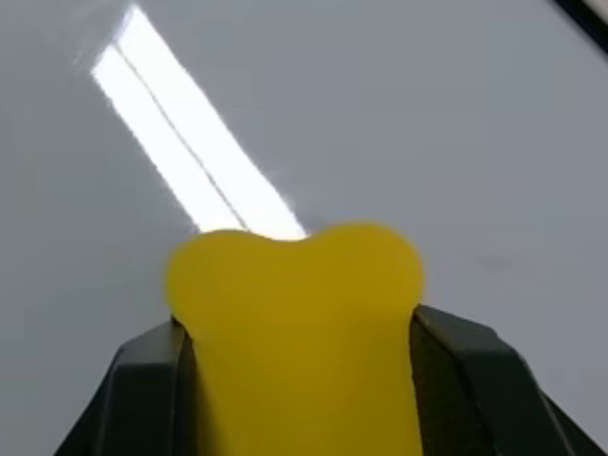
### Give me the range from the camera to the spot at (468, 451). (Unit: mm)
74

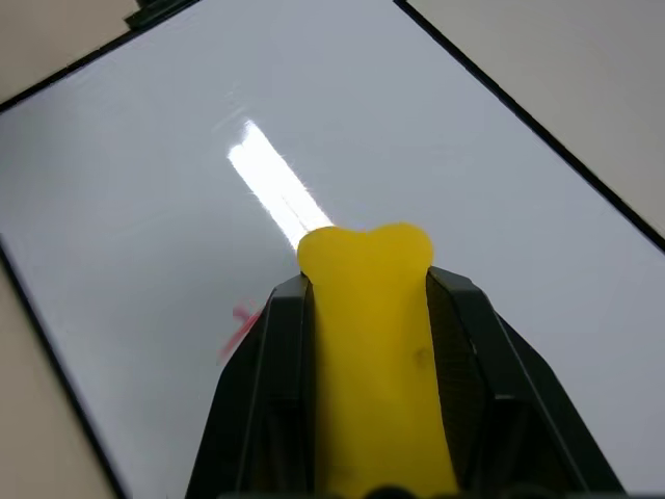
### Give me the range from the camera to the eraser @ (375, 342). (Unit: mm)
89

